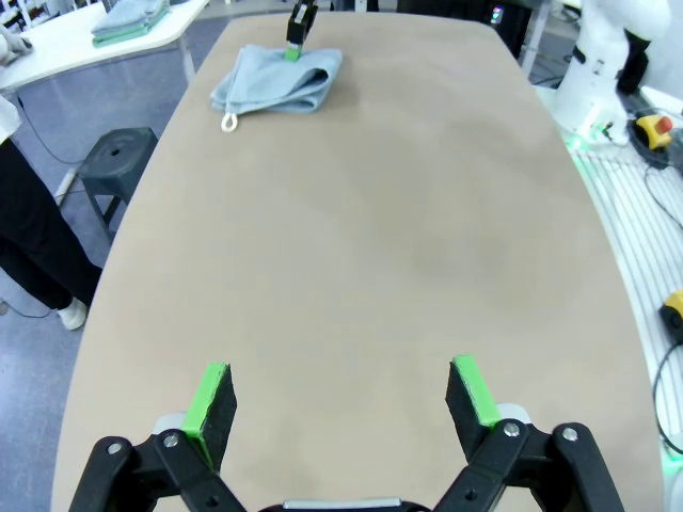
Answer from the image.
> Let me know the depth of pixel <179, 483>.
7.4 cm
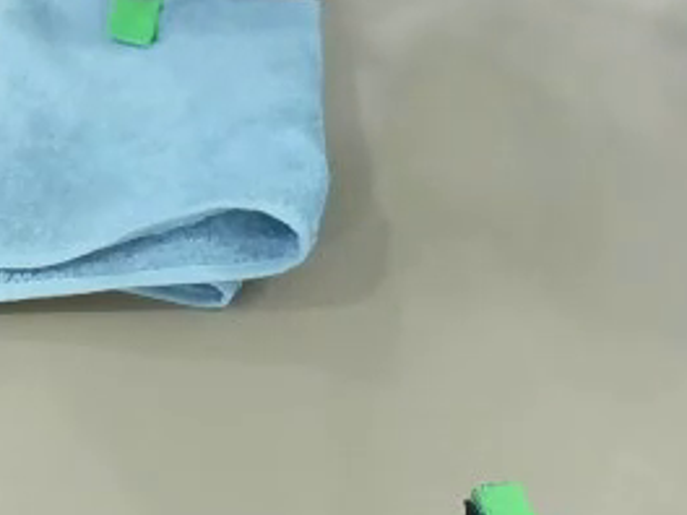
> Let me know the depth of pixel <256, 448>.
33.9 cm
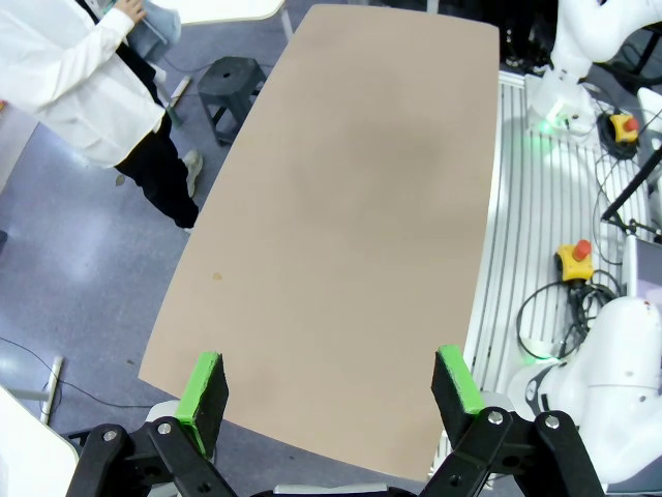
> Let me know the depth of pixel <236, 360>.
67.6 cm
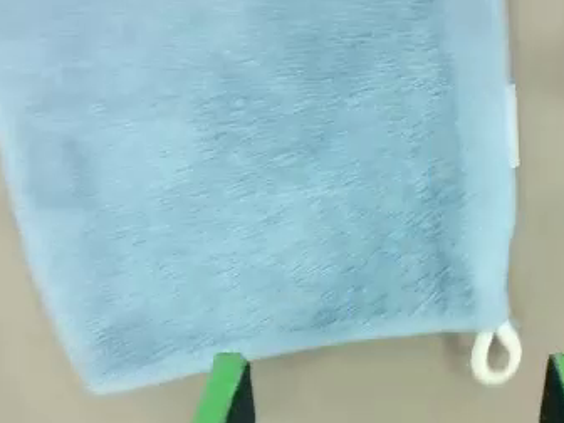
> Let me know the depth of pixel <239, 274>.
22.4 cm
